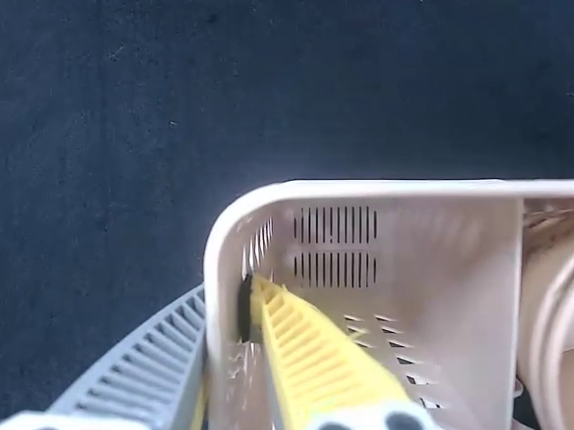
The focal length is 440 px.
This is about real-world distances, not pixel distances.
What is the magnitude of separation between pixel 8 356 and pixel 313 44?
0.243 meters

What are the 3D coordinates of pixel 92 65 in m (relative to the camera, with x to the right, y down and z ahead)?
(-0.110, -0.085, 0.247)

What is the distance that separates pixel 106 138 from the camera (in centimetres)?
24.6

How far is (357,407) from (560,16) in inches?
10.20

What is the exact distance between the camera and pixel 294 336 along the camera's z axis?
103mm

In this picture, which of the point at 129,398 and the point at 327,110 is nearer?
the point at 129,398

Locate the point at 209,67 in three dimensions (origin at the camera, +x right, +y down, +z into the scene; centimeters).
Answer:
(-4.4, -8.3, 24.6)

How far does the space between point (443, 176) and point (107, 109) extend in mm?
191

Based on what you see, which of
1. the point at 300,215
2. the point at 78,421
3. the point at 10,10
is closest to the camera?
the point at 78,421

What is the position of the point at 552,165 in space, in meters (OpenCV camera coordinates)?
(0.142, -0.026, 0.239)

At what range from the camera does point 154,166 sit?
0.245 m

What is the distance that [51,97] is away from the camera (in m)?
0.248

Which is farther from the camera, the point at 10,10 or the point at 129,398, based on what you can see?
the point at 10,10

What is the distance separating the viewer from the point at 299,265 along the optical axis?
224 mm

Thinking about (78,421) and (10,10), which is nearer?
(78,421)

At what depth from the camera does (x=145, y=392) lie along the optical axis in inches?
3.30

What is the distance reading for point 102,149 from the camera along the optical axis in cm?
24.6

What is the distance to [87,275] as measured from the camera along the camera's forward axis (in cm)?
24.6

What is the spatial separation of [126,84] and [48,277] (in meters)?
0.118

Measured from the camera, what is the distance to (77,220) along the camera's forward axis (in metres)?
0.248

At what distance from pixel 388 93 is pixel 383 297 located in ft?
0.365

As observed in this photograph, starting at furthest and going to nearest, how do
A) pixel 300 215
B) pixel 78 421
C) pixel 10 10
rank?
pixel 10 10
pixel 300 215
pixel 78 421

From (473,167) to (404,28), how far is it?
87 millimetres
